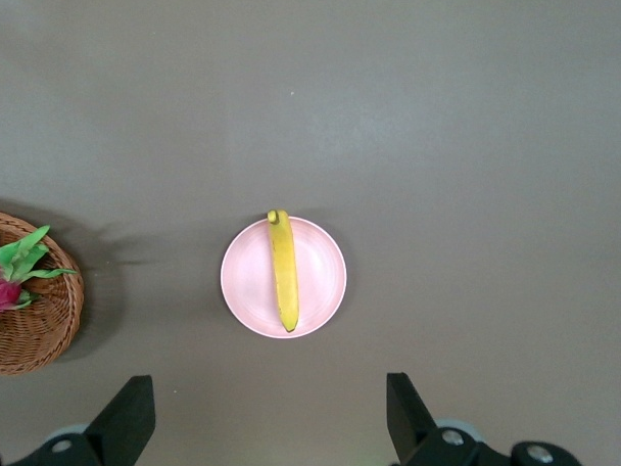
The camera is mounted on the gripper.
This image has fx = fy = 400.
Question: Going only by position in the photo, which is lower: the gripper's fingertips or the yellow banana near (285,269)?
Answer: the gripper's fingertips

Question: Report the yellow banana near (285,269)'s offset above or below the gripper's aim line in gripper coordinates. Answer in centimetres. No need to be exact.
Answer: down by 4

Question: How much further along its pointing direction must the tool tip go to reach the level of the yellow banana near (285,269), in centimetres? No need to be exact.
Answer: 44

